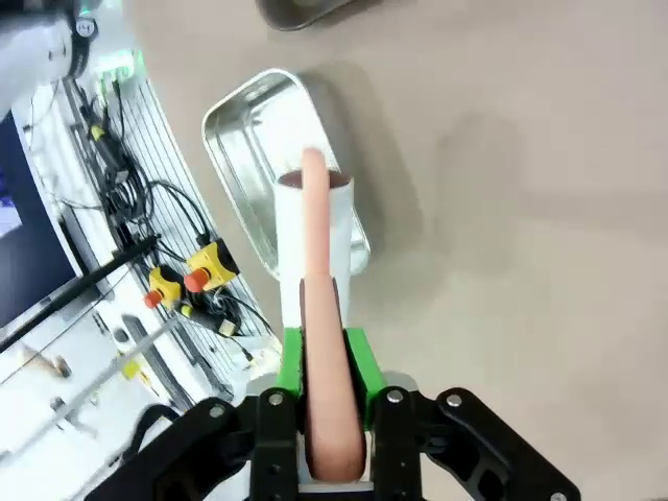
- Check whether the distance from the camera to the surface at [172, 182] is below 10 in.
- No
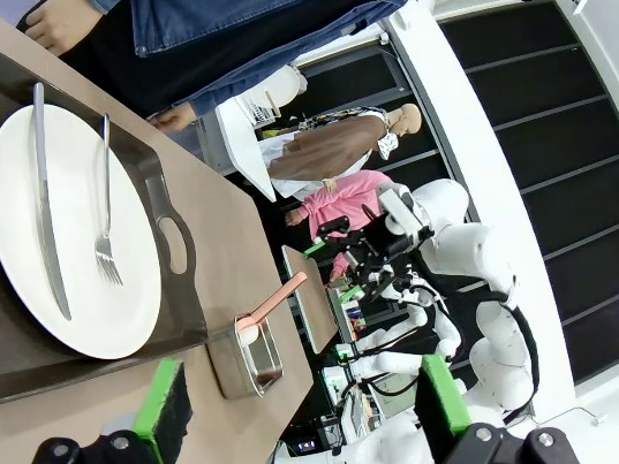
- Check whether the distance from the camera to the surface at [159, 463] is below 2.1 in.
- No
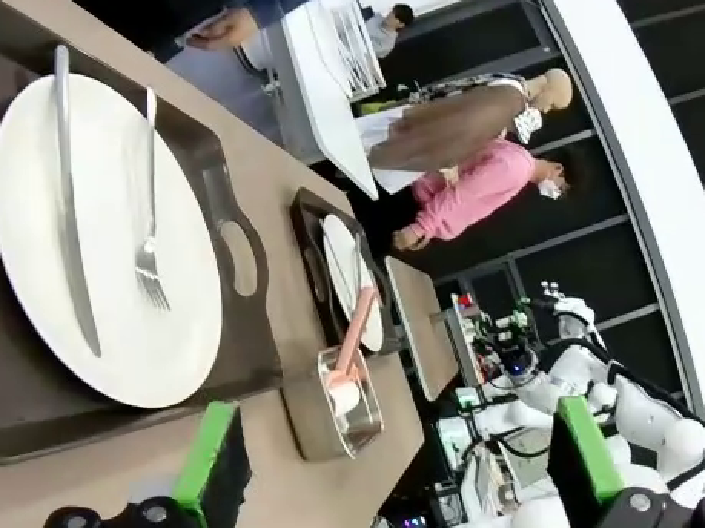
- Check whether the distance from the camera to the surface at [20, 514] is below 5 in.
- No
